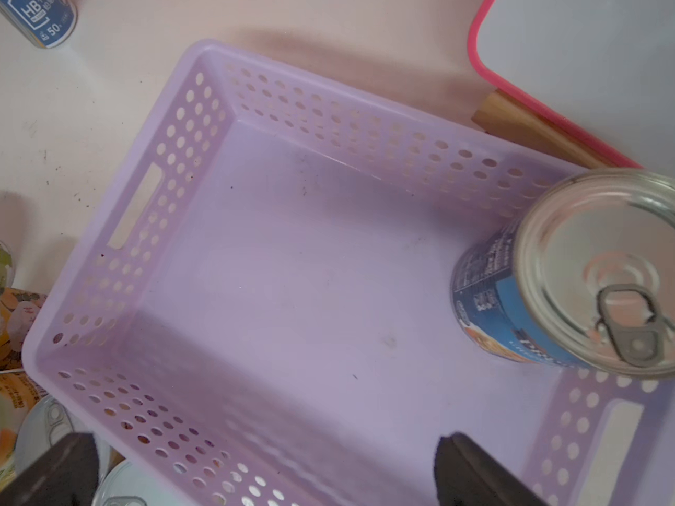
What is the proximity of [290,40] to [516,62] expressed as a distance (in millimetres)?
206

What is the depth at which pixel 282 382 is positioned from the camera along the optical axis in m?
0.28

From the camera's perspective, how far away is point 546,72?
0.810 ft

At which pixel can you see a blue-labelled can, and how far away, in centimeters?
(624, 272), 18.0 centimeters

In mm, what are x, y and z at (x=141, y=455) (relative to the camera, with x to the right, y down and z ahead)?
(-118, 114, 193)

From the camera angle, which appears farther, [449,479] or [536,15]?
[536,15]

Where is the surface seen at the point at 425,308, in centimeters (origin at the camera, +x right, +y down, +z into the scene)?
(6.4, 4.0, 28.8)

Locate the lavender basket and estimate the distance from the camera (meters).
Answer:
(277,296), 0.292 meters

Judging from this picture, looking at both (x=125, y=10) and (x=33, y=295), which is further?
(x=125, y=10)

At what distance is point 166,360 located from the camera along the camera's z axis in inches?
11.04

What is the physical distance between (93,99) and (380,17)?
308 millimetres

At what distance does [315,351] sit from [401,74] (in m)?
0.24

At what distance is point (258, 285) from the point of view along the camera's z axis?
11.57 inches

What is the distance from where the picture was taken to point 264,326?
11.28 inches

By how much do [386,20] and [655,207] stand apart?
0.27 metres

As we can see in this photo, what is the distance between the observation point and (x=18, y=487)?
61 millimetres

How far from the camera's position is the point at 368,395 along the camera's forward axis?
275mm

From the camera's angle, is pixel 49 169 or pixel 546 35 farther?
pixel 49 169

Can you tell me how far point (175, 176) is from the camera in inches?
10.98
